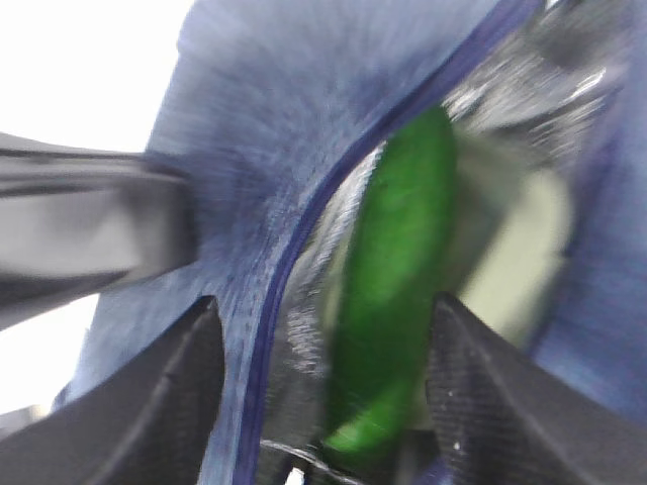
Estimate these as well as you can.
1. Please verify whether the lens is less than 100 millimeters from point (87, 424).
yes
2. Estimate the camera's range to point (100, 422). Give it in millimetres. Just the number.
69
3. Does point (455, 376) fall at a range of less than 140 millimeters from the camera?
yes
4. Which one is closer to the lens, point (484, 346) or point (519, 442), in this image?
point (519, 442)
5. How far back from the lens is point (509, 354)? Give it in millimetres. Just the number.
89
